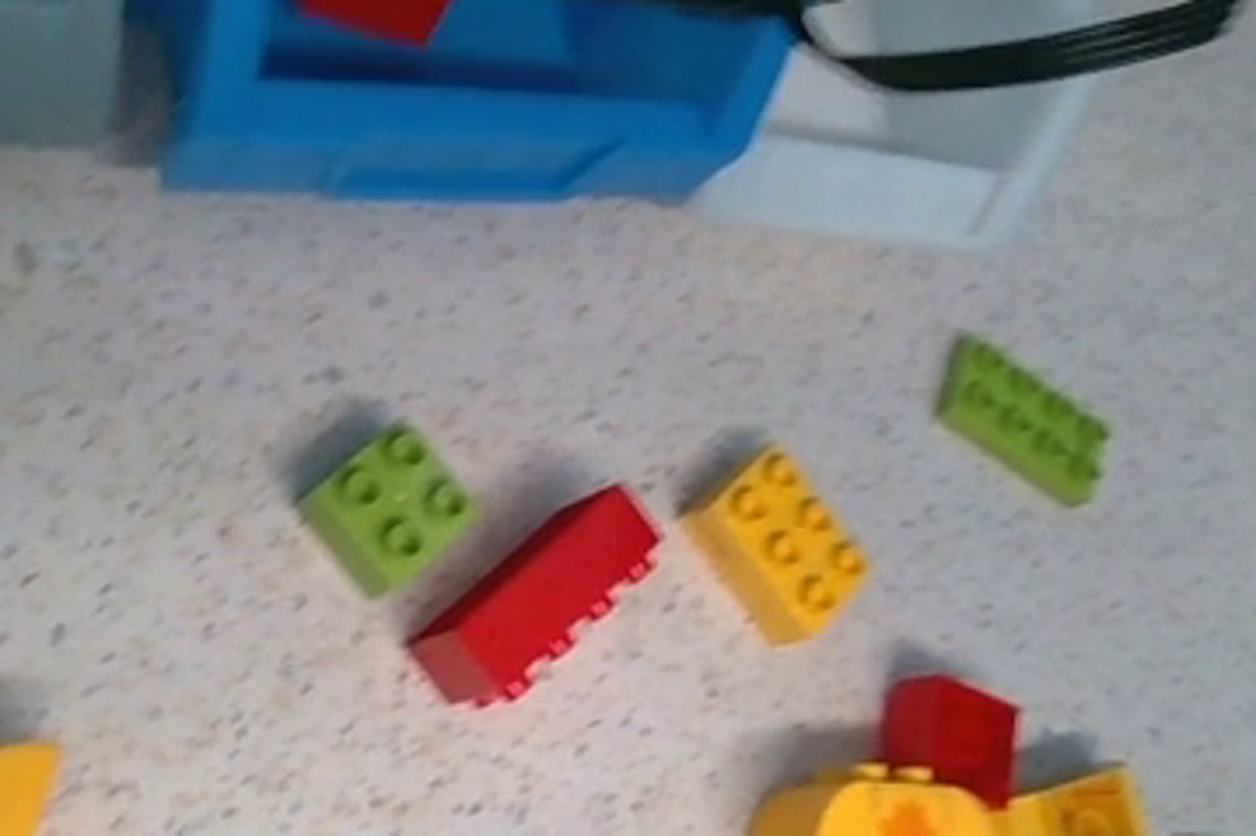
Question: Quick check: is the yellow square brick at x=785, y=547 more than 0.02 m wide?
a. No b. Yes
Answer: b

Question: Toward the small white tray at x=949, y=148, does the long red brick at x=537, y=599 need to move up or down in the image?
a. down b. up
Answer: b

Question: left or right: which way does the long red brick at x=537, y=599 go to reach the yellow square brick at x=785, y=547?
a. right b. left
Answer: a

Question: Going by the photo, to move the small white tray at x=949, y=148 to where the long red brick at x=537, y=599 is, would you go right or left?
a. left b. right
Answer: a

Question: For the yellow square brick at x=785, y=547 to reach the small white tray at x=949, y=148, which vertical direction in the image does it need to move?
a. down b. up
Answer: b

